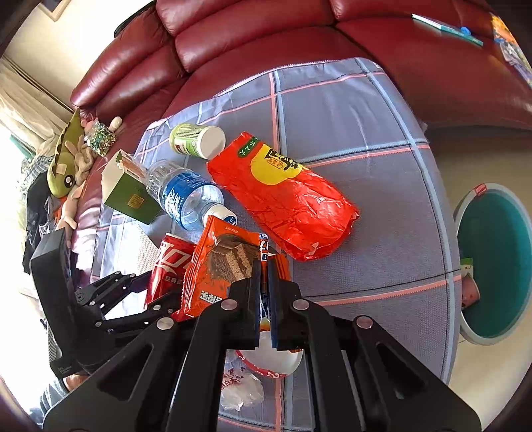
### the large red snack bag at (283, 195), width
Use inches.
3.2 inches

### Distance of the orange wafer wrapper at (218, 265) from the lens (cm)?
14.1 centimetres

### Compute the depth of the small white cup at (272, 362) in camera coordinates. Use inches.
5.8 inches

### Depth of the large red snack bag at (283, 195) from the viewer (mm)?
216 millimetres

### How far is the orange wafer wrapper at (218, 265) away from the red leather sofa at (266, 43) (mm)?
786 millimetres

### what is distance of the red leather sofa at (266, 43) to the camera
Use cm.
55.5 centimetres

